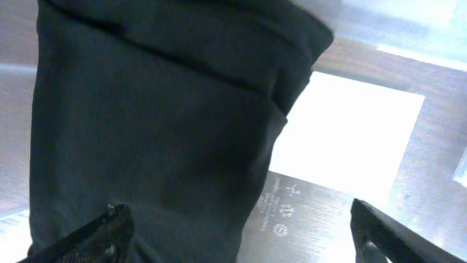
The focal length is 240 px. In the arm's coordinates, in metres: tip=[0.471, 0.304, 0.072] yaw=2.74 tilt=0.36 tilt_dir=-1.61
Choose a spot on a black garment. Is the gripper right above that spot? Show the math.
Black garment: at (172, 79)
Going straight down, the gripper lands at: (244, 174)
Gap right in the image ≈ -0.047 m
Gap up in the image ≈ 0.062 m
Image right, in the arm's axes = (cos(yaw), sin(yaw)) = (cos(2.74), sin(2.74)) = (-0.920, 0.391)
Image up, in the arm's axes = (-sin(yaw), cos(yaw)) = (-0.391, -0.920)
Move = gap right · image right + gap up · image up = -0.047 · (-0.920, 0.391) + 0.062 · (-0.391, -0.920) = (0.019, -0.075) m
Target = tip + move = (0.471, 0.304) + (0.019, -0.075) = (0.490, 0.229) m
Length of the move = √(0.019² + (-0.075)²) = 0.077 m
Lined up (within 0.02 m)? 0.077 ≥ 0.02, so no
